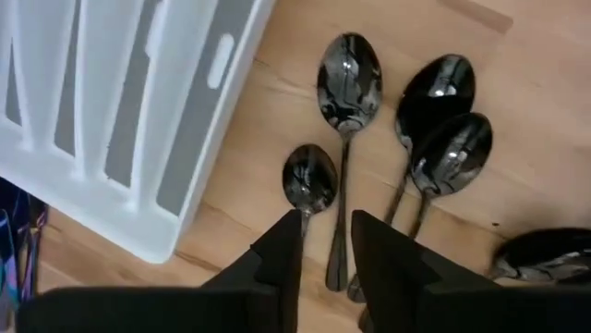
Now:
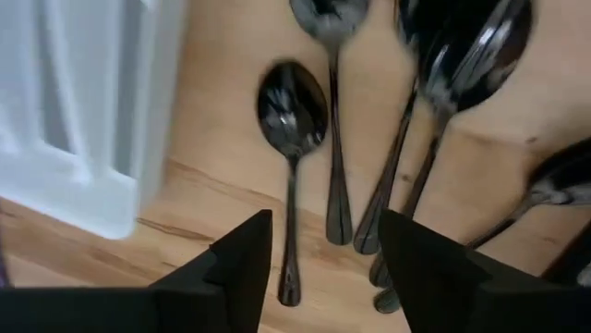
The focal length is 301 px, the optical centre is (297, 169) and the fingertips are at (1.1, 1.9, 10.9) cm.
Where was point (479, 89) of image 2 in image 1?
[453, 182]
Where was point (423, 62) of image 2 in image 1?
[413, 157]
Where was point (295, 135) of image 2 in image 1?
[310, 197]
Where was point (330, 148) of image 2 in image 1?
[336, 211]
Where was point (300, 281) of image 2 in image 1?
[298, 318]
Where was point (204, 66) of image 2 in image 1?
[245, 134]
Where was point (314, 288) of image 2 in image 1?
[309, 326]
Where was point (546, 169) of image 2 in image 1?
[506, 248]
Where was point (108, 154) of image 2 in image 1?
[156, 191]
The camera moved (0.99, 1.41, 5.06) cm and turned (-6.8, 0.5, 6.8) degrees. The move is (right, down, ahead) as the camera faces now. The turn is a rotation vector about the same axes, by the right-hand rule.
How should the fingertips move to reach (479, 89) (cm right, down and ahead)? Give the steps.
Match in image 1: (453, 182)
Lens distortion: small
With the camera's turn undone = (453, 182) rotated by (6.8, -0.5, -6.8) degrees = (449, 128)
Disparity in y = 128 - 89 = 39 px
Pixels from centre = 128 - 169 = -41 px
Depth = (focal length · move down - pixels from centre · move ahead) / disparity = (301 · 1.41 - (-41) · 5.06) / 39 = (424.41 - (-207.46)) / 39 = 631.87 / 39 = 16.2 cm
Right of the camera = (x - centre x) · depth / focal length = (479 - 297) · 16.2 / 301 = 9.8 cm
Down from the camera = (y - centre y) · depth / focal length = (89 - 169) · 16.2 / 301 = -4.3 cm
Offset = (right, down, depth) - fingertips = (9.8, -4.3, 16.2) - (1.1, 1.9, 10.9) = (8.7, -6.2, 5.3) cm
Would the fingertips close on that exact spot? no
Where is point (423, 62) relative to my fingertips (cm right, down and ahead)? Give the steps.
Match in image 1: (413, 157)
Lens distortion: small
With the camera's turn undone = (413, 157) rotated by (6.8, -0.5, -6.8) degrees = (407, 107)
Disparity in y = 107 - 62 = 45 px
Pixels from centre = 107 - 169 = -62 px
Depth = (focal length · move down - pixels from centre · move ahead) / disparity = (301 · 1.41 - (-62) · 5.06) / 45 = (424.41 - (-313.72)) / 45 = 738.13 / 45 = 16.4 cm
Right of the camera = (x - centre x) · depth / focal length = (423 - 297) · 16.4 / 301 = 6.9 cm
Down from the camera = (y - centre y) · depth / focal length = (62 - 169) · 16.4 / 301 = -5.8 cm
Offset = (right, down, depth) - fingertips = (6.9, -5.8, 16.4) - (1.1, 1.9, 10.9) = (5.8, -7.7, 5.5) cm
Would the fingertips close on that exact spot? no
